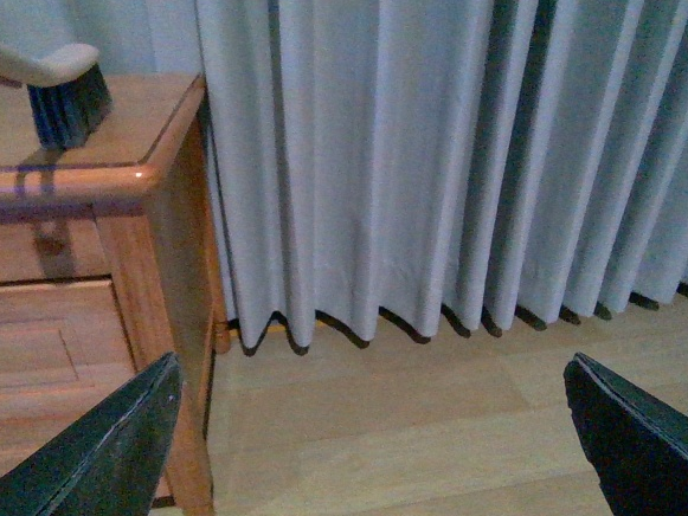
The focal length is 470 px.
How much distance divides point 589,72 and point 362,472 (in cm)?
71.1

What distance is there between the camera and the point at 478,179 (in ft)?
2.62

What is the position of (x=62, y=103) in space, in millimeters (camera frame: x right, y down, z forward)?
(-246, -135, 403)

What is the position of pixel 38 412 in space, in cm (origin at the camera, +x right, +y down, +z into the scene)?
(-31.2, 15.8, 46.7)

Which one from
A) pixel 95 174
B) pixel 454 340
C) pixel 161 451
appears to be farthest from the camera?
pixel 454 340

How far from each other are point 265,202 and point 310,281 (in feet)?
0.52

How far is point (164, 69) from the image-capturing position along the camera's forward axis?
2.168 feet

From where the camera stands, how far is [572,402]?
100mm

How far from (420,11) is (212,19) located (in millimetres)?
288

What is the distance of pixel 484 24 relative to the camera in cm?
65.1

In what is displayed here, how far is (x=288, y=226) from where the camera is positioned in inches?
30.98

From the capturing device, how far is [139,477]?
3.26 inches

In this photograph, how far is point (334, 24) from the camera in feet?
2.21

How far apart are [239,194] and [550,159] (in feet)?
1.77

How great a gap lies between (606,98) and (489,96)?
0.18 metres

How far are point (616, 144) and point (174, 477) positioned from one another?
0.84 meters

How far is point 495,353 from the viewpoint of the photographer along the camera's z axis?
38.55 inches

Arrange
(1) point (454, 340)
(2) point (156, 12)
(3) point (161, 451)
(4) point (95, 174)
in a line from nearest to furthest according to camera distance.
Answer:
1. (3) point (161, 451)
2. (4) point (95, 174)
3. (2) point (156, 12)
4. (1) point (454, 340)

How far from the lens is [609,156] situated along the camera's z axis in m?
0.82

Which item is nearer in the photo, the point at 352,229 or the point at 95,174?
the point at 95,174

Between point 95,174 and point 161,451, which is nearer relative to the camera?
point 161,451

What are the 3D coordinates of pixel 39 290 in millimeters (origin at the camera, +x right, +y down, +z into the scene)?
(-268, 29, 404)
